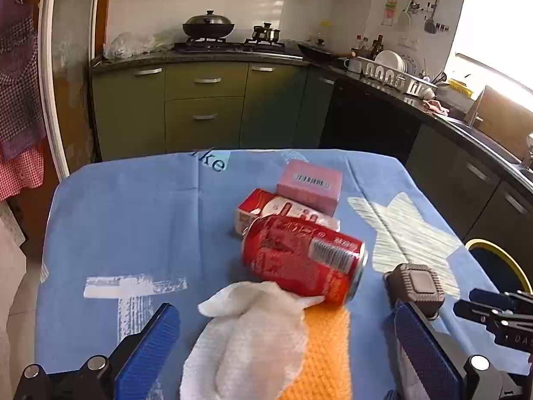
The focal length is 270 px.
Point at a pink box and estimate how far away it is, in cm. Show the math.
Position in the image: (313, 185)
Opposite edges: (283, 172), (339, 195)
Span in the image = sqrt((339 - 283)^2 + (195 - 172)^2) = 61 px
Physical span ≈ 7.9 cm
Distance = focal length * physical span / span in the image = 270 * 7.9 / 61 = 35.0 cm
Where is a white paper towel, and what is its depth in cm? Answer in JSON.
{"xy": [247, 355], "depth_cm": 16.2}
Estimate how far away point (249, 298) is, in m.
0.184
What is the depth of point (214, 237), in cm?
30.6
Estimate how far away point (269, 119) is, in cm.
156.7
